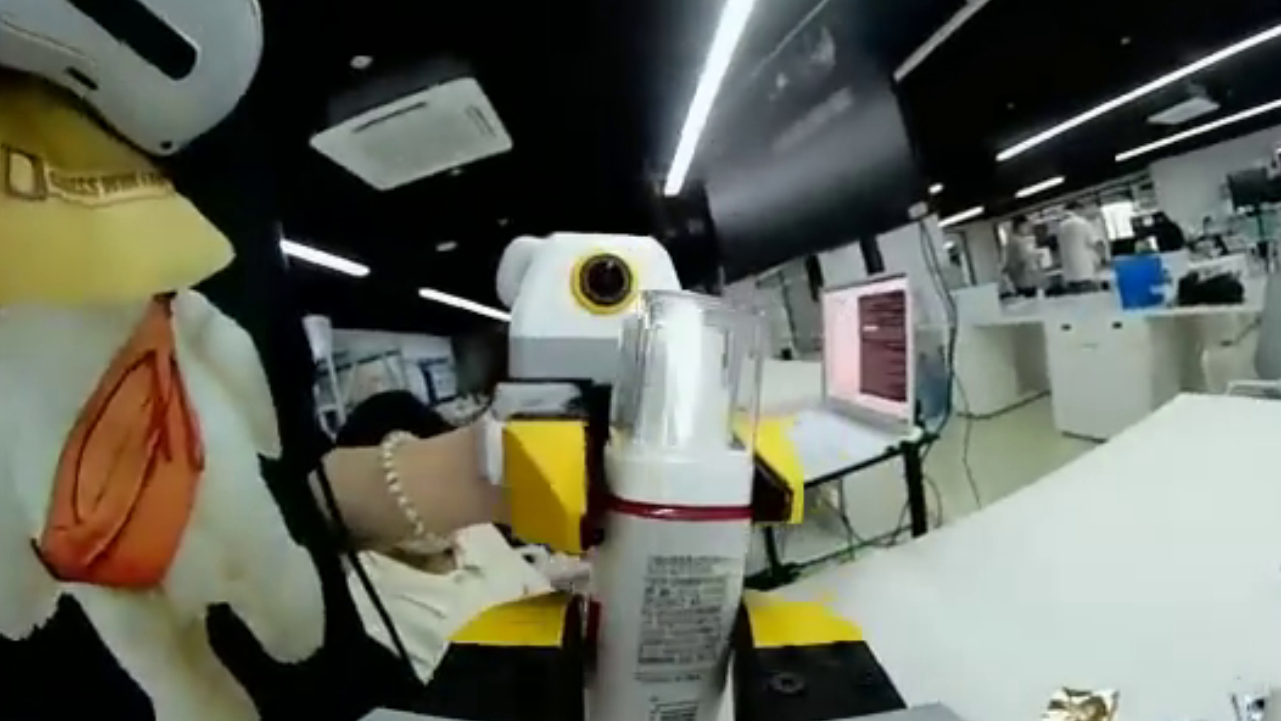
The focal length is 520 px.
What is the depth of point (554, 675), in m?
0.073
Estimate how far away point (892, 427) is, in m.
0.749
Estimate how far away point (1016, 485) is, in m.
2.089
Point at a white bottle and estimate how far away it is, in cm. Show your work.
Position in the image: (685, 386)
Edge pixels: (597, 551), (743, 566)
Size in pixels = sqrt((743 - 597)^2 + (566 - 551)^2) = 147 px
Real size: about 2.7 cm
Depth = focal length * real size / size in pixels = 520 * 2.7 / 147 = 9.6 cm
